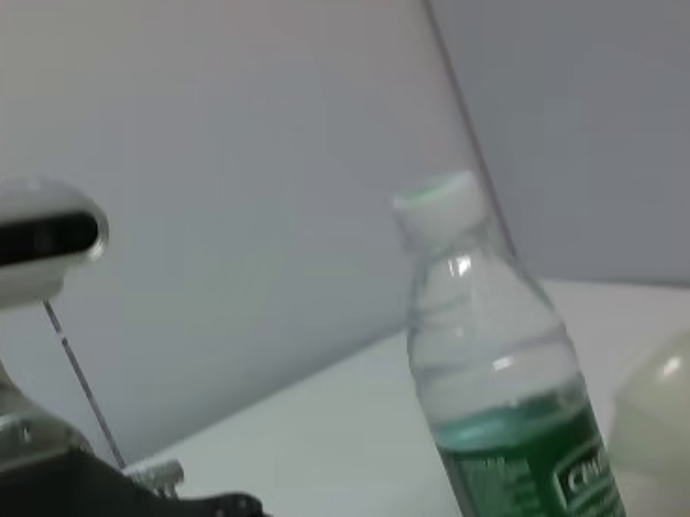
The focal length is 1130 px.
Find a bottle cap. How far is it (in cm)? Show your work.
Position in the image: (449, 206)
Edges: (402, 228), (483, 193)
Size in the image = √((483 - 402)² + (228 - 193)²) = 88 px
Actual size ≈ 3.0 cm
Depth = focal length × actual size / size in the image = 1130 × 3.0 / 88 = 38.5 cm
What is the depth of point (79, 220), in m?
0.38
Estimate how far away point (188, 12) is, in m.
0.81
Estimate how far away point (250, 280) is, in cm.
86.7
